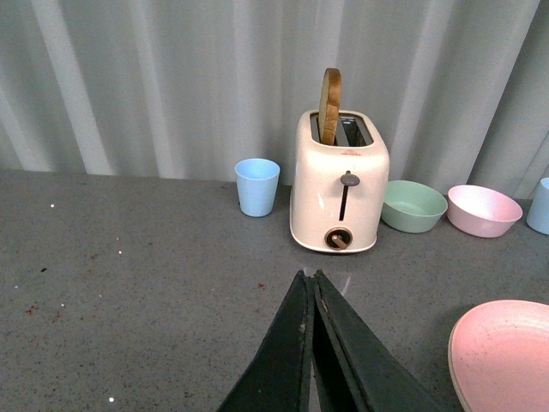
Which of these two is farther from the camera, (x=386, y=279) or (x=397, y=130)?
(x=397, y=130)

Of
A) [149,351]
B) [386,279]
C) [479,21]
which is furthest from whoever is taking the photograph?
[479,21]

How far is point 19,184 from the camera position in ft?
2.292

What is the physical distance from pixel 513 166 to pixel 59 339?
2.639ft

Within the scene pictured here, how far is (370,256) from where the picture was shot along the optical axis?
54.1cm

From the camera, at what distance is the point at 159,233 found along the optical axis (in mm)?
570

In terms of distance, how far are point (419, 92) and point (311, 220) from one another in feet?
1.041

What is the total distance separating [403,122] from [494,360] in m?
0.414

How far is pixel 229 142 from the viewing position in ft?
2.271

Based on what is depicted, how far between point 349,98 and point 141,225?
0.448 m

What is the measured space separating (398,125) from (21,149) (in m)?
0.761

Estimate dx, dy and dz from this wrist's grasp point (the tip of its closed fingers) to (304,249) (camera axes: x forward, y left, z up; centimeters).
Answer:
(44.8, -4.0, -4.0)

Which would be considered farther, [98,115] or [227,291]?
[98,115]

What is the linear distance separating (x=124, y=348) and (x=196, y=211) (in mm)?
294

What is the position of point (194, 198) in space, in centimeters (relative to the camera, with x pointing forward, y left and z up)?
(67.2, 15.7, 2.4)

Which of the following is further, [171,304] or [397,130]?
[397,130]

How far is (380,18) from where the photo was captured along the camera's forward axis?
1.881 ft

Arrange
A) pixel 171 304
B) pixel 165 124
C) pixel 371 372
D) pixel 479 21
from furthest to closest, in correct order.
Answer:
1. pixel 165 124
2. pixel 479 21
3. pixel 171 304
4. pixel 371 372

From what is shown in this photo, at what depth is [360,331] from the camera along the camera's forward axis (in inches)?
2.87

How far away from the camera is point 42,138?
2.329 feet

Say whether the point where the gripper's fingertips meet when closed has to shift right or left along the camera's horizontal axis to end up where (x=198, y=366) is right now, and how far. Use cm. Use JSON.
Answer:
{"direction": "left", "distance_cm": 9.1}

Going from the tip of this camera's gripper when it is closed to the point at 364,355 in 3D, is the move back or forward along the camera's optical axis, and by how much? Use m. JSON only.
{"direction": "back", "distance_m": 0.036}

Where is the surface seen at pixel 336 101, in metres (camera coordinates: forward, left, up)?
(0.478, -0.087, 0.153)

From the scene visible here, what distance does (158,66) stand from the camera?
0.601 meters

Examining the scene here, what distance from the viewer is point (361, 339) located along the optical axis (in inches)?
2.77

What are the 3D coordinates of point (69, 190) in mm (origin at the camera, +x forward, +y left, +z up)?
(682, 410, 40)

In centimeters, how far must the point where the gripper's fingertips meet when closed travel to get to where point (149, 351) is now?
34.8
